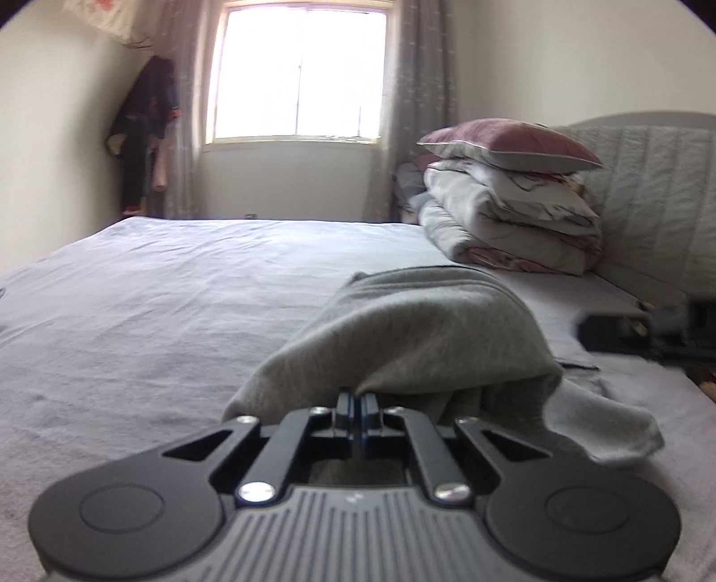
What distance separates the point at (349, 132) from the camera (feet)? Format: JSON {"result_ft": 7.8}
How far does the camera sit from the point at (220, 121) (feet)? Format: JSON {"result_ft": 7.2}
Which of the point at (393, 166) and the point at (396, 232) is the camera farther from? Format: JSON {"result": "point at (393, 166)"}
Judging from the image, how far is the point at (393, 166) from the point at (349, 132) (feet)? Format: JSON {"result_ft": 1.7}
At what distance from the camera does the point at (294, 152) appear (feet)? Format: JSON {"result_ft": 7.5}
